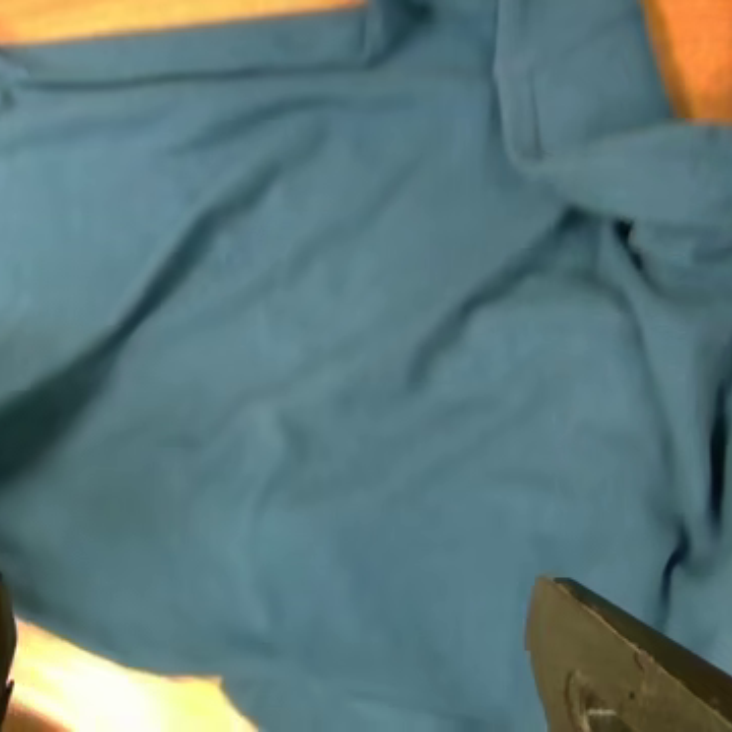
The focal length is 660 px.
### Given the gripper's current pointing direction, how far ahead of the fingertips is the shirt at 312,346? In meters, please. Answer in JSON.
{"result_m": 0.302}

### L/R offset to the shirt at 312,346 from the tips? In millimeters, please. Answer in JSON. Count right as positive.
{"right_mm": 15}

